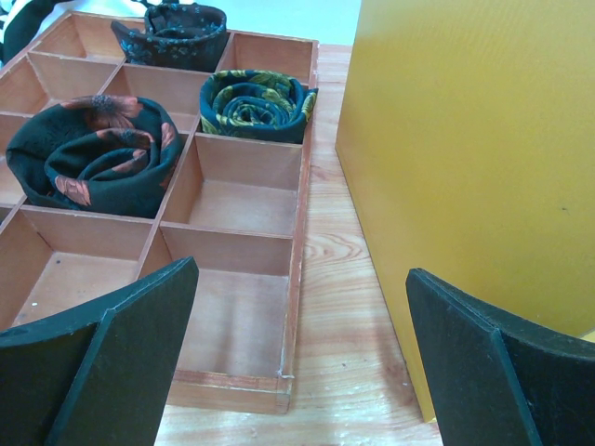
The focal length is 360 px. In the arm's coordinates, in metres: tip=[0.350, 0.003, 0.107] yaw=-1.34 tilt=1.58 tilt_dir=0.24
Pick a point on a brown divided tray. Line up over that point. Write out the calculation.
Brown divided tray: at (232, 213)
Where the gripper would land: (295, 324)
Error right in the picture ≈ -0.052 m
Error up in the picture ≈ 0.108 m
Picture right, in the arm's axes = (cos(yaw), sin(yaw)) = (cos(-1.34), sin(-1.34)) = (0.229, -0.973)
Picture up, in the arm's axes = (-sin(yaw), cos(yaw)) = (0.973, 0.229)
Move = error right * picture right + error up * picture up = -0.052 * (0.229, -0.973) + 0.108 * (0.973, 0.229) = (0.093, 0.075) m
Goal = tip + move = (0.350, 0.003) + (0.093, 0.075) = (0.443, 0.078) m
Length of the move = sqrt(0.093^2 + 0.075^2) = 0.119 m
Lined up before moving (within 0.02 m)? 0.119 >= 0.02, so no
